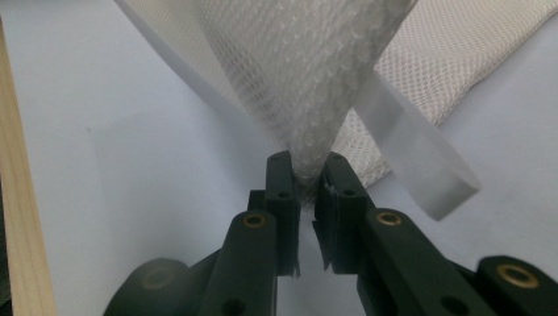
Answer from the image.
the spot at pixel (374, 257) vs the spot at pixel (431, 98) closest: spot at pixel (374, 257)
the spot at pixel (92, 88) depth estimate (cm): 21
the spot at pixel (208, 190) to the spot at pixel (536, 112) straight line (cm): 19
